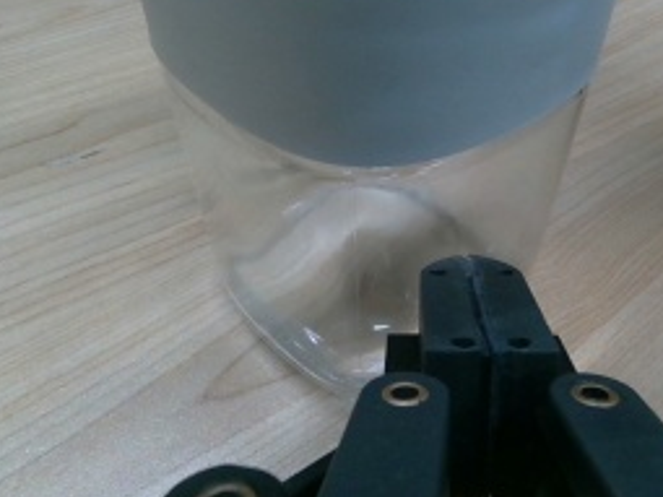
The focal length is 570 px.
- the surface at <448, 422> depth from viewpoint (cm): 6.6
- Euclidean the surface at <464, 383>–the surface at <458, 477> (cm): 1.4
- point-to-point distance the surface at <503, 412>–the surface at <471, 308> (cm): 2.1
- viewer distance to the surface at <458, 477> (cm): 8.1
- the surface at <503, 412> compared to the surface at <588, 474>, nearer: surface at <588, 474>
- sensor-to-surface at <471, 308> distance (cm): 9.5
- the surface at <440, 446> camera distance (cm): 6.2
